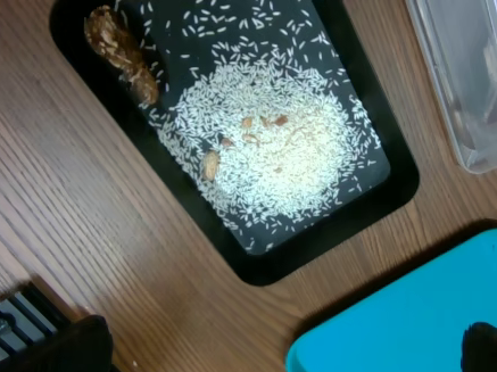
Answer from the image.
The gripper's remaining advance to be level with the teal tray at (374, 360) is twenty-five centimetres.
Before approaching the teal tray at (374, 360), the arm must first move ten centimetres right and thirty centimetres down.
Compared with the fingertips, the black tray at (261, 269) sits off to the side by three centimetres left.
